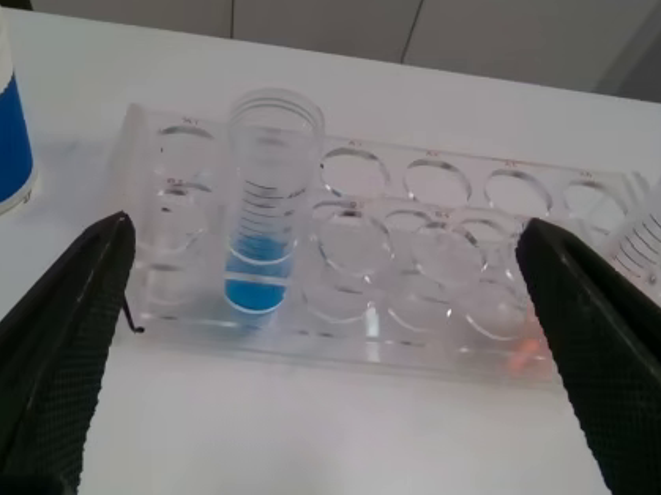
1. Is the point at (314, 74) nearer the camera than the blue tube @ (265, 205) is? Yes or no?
No
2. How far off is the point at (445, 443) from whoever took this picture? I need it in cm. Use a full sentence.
Seen from the camera, the point at (445, 443) lies at a depth of 23.2 centimeters.
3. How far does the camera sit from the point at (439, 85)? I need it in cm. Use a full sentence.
The distance from the camera to the point at (439, 85) comes out to 38.7 centimeters.
